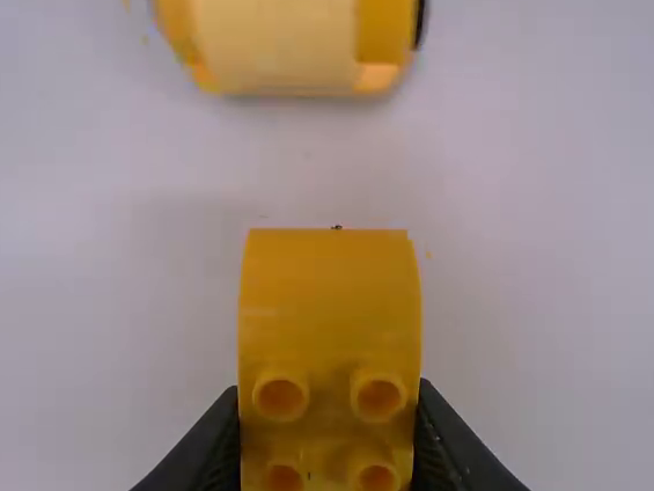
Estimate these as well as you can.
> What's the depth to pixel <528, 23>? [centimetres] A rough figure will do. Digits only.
12
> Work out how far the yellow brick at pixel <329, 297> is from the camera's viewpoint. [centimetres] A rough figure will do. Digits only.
8
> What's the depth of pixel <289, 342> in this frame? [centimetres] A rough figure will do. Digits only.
8
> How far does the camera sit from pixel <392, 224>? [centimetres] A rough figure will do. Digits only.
13
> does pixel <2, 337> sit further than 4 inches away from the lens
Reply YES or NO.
YES
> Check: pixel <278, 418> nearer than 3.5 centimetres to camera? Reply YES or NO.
NO
